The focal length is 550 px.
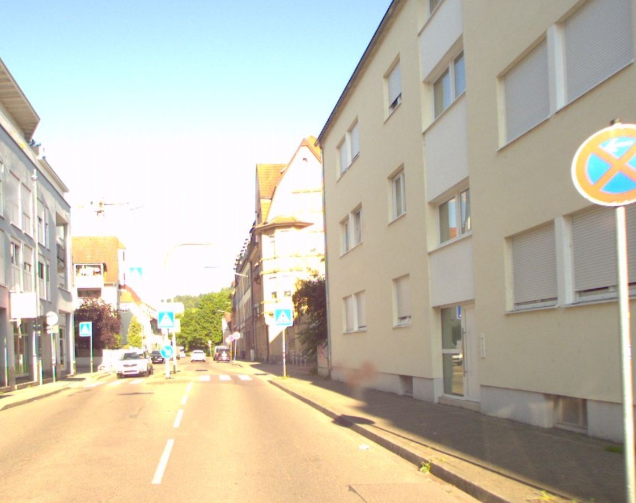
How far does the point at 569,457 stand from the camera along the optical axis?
658 cm

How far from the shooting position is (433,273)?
1311 cm

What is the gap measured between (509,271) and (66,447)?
7.94m

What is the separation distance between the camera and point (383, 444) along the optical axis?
8.23 metres

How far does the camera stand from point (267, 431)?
9550 millimetres

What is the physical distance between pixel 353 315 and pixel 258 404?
582cm

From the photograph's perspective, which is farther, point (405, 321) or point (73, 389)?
point (73, 389)

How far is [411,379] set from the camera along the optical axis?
47.4 feet

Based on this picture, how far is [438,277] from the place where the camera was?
12810 mm

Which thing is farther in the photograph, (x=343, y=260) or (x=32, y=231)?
(x=32, y=231)

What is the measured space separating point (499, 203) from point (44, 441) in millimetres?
8831

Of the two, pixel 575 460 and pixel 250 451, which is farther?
pixel 250 451

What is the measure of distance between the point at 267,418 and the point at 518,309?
5.36 meters

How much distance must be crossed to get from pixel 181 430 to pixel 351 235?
11.2 meters

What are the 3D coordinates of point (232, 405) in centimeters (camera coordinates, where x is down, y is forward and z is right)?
(395, 1381, -226)

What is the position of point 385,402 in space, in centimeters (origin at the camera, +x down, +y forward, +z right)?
(359, 1328, 155)

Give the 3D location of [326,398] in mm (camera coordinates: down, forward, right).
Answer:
(3843, 14463, 169)

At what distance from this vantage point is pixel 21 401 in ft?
52.7

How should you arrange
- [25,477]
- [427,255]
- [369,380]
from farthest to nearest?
[369,380] → [427,255] → [25,477]

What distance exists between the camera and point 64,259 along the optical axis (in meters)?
32.5

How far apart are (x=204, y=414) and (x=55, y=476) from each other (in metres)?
6.27

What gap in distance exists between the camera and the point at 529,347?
937 centimetres

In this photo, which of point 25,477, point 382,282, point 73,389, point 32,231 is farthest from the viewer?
point 32,231
